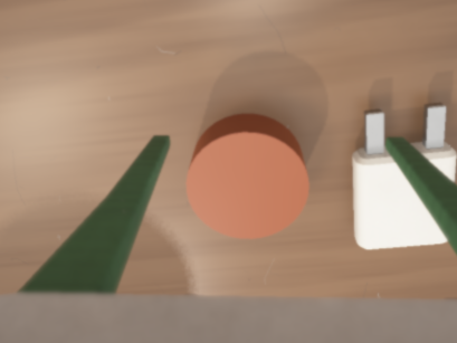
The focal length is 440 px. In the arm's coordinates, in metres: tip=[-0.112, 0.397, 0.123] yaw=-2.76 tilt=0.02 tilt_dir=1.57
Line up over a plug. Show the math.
Plug: pixel (388, 189)
Spot straight below the gripper: (272, 103)
Gap right in the image ≈ 0.044 m
Gap up in the image ≈ -0.030 m
Image right, in the arm's axes = (cos(yaw), sin(yaw)) = (cos(-2.76), sin(-2.76)) = (-0.928, -0.372)
Image up, in the arm's axes = (-sin(yaw), cos(yaw)) = (0.372, -0.928)
Move = gap right × image right + gap up × image up = 0.044 × (-0.928, -0.372) + (-0.030) × (0.372, -0.928) = (-0.052, 0.011) m
Target = tip + move = (-0.112, 0.397) + (-0.052, 0.011) = (-0.164, 0.408) m
Length of the move = √((-0.052)² + 0.011²) = 0.053 m
Lined up to begin with (within 0.02 m)? 0.053 ≥ 0.02, so no
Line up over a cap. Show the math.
Cap: pixel (247, 177)
Spot straight below the gripper: (272, 103)
Gap right in the image ≈ -0.010 m
Gap up in the image ≈ -0.022 m
Image right, in the arm's axes = (cos(yaw), sin(yaw)) = (cos(-2.76), sin(-2.76)) = (-0.928, -0.372)
Image up, in the arm's axes = (-sin(yaw), cos(yaw)) = (0.372, -0.928)
Move = gap right × image right + gap up × image up = -0.010 × (-0.928, -0.372) + (-0.022) × (0.372, -0.928) = (0.001, 0.024) m
Target = tip + move = (-0.112, 0.397) + (0.001, 0.024) = (-0.111, 0.421) m
Length of the move = √(0.001² + 0.024²) = 0.024 m
Lined up to begin with (within 0.02 m)? 0.024 ≥ 0.02, so no
